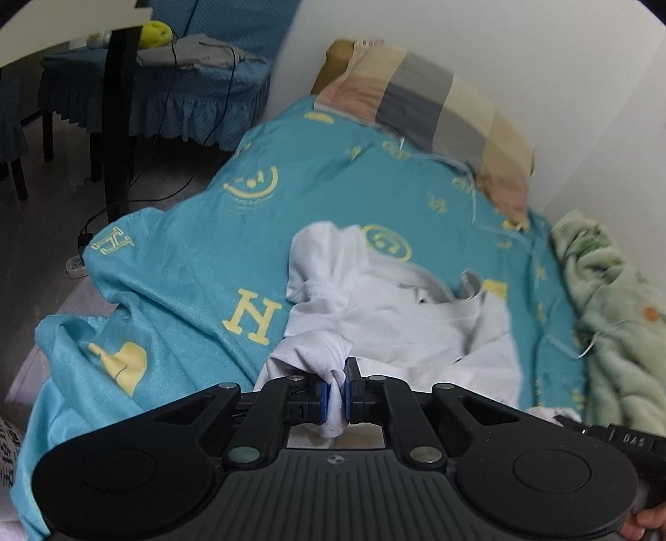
Need depth of the point at (154, 274) from the camera. Give it in cm. Reply in plain English.
Answer:
It's about 25.8 cm away.
Camera distance of the point at (415, 237) (cm)? Reply in plain English.
Answer:
About 45.2 cm from the camera.
The point at (552, 300) is less than 95 cm from camera, true? Reply YES or NO.
Answer:
YES.
